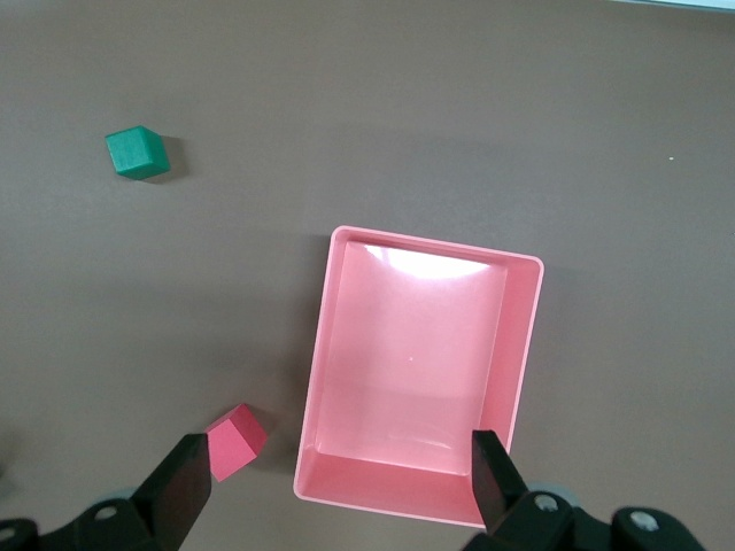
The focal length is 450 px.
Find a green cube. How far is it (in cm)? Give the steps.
Location: (136, 148)
Endpoints: (113, 161), (163, 145)
Size in pixels = √((163 − 113)² + (161 − 145)²) = 52 px
True size ≈ 6.4 cm
Distance from the camera = focal length × true size / size in pixels = 450 × 6.4 / 52 = 55.4 cm
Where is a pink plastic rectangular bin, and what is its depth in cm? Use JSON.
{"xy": [427, 320], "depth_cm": 59.5}
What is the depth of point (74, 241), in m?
0.599
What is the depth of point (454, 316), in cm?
59.4
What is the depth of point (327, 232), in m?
0.593
